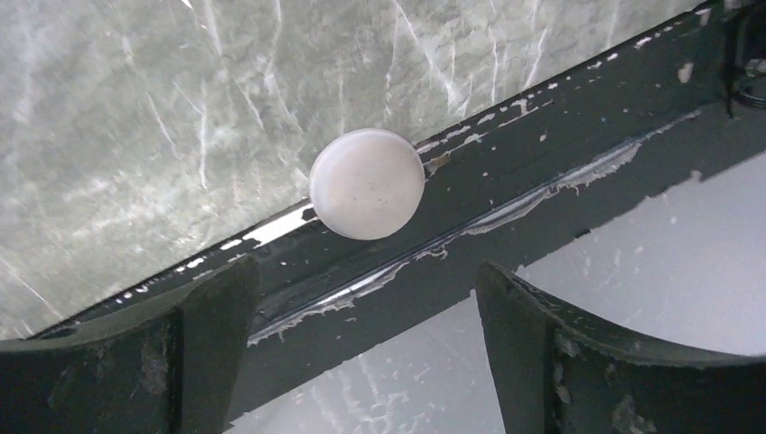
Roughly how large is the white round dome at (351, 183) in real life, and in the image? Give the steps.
True size: about 6.2 cm
Edges: (309, 183), (424, 183)
Size in pixels = 424 - 309 = 115 px
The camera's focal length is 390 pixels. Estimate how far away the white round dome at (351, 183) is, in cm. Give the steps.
Depth = focal length * true size / size in pixels = 390 * 6.2 / 115 = 21.0 cm
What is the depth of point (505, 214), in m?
0.249
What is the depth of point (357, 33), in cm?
18.4
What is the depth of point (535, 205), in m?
0.250
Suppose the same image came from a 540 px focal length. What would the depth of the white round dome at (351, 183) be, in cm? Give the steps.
Depth = focal length * true size / size in pixels = 540 * 6.2 / 115 = 29.1 cm
